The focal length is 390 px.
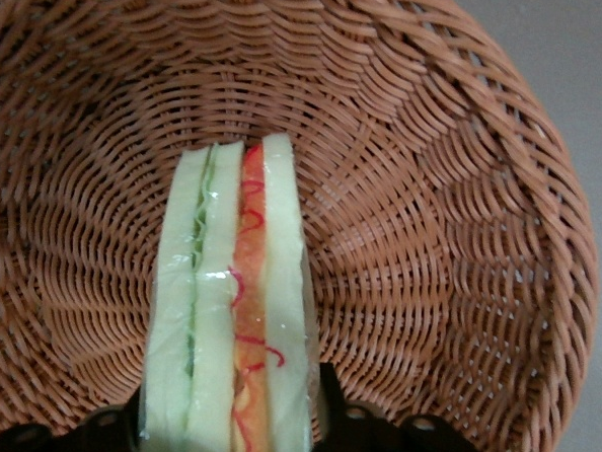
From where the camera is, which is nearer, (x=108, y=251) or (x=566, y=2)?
(x=566, y=2)

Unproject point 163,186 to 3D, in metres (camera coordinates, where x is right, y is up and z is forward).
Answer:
(-0.069, 0.020, 0.196)

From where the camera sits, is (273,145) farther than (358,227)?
No

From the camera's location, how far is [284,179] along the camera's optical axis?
14.1 cm

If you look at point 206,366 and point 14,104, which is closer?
point 206,366

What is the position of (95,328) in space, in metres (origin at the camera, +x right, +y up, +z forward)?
(-0.112, -0.056, 0.213)

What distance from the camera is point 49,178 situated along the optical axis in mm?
192

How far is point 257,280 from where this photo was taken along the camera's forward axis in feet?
0.409

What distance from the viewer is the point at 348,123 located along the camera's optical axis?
0.582ft

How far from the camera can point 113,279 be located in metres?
0.210

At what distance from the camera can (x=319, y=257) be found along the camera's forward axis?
0.193 meters

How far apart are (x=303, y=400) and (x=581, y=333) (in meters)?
0.112

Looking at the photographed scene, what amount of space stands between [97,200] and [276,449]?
0.153 metres

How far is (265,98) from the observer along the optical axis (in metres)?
0.180

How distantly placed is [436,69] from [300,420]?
5.02 inches

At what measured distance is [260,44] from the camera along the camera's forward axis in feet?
0.540

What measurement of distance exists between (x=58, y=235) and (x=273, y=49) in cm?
14.4

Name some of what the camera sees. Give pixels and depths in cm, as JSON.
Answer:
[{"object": "basket", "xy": [428, 232], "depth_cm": 18.5}, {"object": "sandwich", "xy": [231, 313], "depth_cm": 12.0}]
